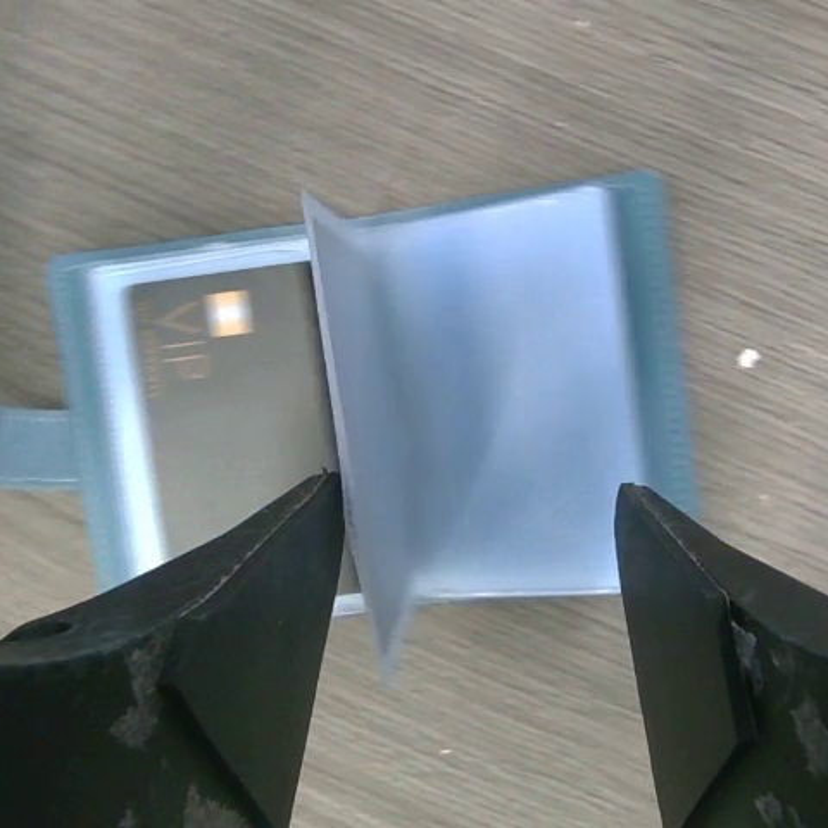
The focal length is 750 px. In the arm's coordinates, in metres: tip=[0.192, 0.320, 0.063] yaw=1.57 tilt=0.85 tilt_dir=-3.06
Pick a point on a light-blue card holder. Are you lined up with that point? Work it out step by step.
Light-blue card holder: at (495, 297)
Where the gripper would land if lowered vertically: (491, 475)
Offset right in the picture ≈ 0.001 m
Offset up in the picture ≈ 0.046 m
Picture right, in the arm's axes = (cos(yaw), sin(yaw)) = (cos(1.57), sin(1.57)) = (0.001, 1.000)
Picture up, in the arm's axes = (-sin(yaw), cos(yaw)) = (-1.000, 0.001)
Move = offset right × picture right + offset up × picture up = 0.001 × (0.001, 1.000) + 0.046 × (-1.000, 0.001) = (-0.046, 0.001) m
Goal = tip + move = (0.192, 0.320) + (-0.046, 0.001) = (0.146, 0.321) m
Length of the move = √((-0.046)² + 0.001²) = 0.046 m
Lined up (within 0.02 m)? 0.046 ≥ 0.02, so no
